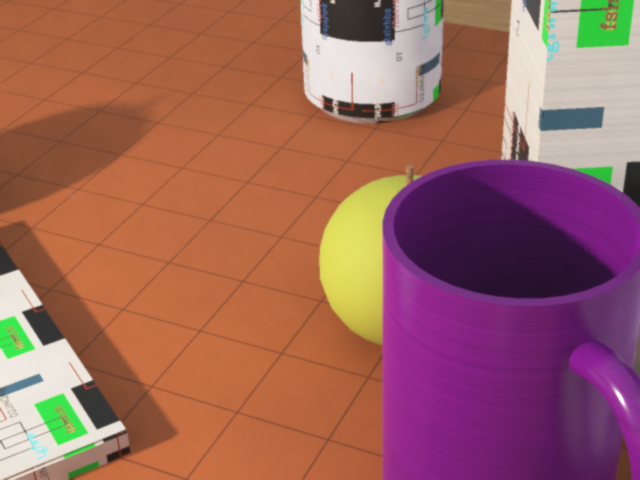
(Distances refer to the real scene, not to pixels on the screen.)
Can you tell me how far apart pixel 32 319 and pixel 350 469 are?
137 mm

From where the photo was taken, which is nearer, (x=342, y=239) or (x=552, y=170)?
(x=552, y=170)

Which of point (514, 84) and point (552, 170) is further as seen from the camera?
point (514, 84)

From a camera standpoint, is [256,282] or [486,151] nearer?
[256,282]

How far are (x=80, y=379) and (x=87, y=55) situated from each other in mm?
294

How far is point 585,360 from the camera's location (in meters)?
0.286

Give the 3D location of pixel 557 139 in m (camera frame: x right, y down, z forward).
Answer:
(0.084, -0.036, 0.411)

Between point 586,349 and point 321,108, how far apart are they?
12.03 inches

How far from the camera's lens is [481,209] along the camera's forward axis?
345mm

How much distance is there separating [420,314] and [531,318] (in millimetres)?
30

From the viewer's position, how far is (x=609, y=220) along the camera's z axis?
1.071 feet

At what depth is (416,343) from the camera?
30.4 centimetres

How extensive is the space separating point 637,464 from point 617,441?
5.5 cm

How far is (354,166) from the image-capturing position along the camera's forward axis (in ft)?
1.755

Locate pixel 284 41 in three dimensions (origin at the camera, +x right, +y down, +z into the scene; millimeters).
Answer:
(-20, -112, 654)

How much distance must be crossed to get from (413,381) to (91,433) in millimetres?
121

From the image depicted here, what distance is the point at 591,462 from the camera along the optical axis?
12.55 inches

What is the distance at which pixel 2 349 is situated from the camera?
414 mm

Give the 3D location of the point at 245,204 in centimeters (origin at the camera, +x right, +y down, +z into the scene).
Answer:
(-3.3, -1.6, 51.0)

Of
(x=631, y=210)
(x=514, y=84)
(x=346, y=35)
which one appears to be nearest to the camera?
(x=631, y=210)

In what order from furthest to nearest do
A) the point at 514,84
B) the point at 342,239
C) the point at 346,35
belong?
the point at 346,35 > the point at 514,84 > the point at 342,239

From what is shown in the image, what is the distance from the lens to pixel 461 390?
0.987 ft

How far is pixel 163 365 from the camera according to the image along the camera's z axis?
0.420 meters
